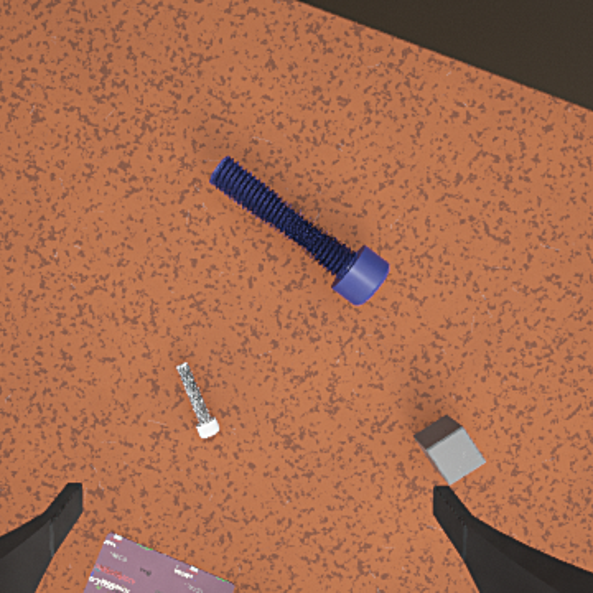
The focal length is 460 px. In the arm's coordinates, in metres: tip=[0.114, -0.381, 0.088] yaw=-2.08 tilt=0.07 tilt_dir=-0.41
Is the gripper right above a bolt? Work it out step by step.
Bolt: pixel (198, 402)
Spot straight below the gripper: (258, 385)
Gap right in the image ≈ -0.035 m
Gap up in the image ≈ -0.008 m
Image right, in the arm's axes = (cos(yaw), sin(yaw)) = (cos(-2.08), sin(-2.08)) = (-0.487, -0.873)
Image up, in the arm's axes = (-sin(yaw), cos(yaw)) = (0.873, -0.487)
Move = gap right × image right + gap up × image up = -0.035 × (-0.487, -0.873) + (-0.008) × (0.873, -0.487) = (0.010, 0.034) m
Target = tip + move = (0.114, -0.381) + (0.010, 0.034) = (0.124, -0.347) m
Distance to move = √(0.010² + 0.034²) = 0.035 m
Lined up (within 0.02 m)? 0.035 ≥ 0.02, so no
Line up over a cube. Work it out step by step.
Cube: pixel (448, 448)
Spot straight below the gripper: (258, 385)
Gap right in the image ≈ 0.107 m
Gap up in the image ≈ -0.030 m
Image right, in the arm's axes = (cos(yaw), sin(yaw)) = (cos(-2.08), sin(-2.08)) = (-0.487, -0.873)
Image up, in the arm's axes = (-sin(yaw), cos(yaw)) = (0.873, -0.487)
Move = gap right × image right + gap up × image up = 0.107 × (-0.487, -0.873) + (-0.030) × (0.873, -0.487) = (-0.078, -0.079) m
Target = tip + move = (0.114, -0.381) + (-0.078, -0.079) = (0.036, -0.460) m
Distance to move = √((-0.078)² + (-0.079)²) = 0.111 m
Already lined up (within 0.02 m)? 0.111 ≥ 0.02, so no
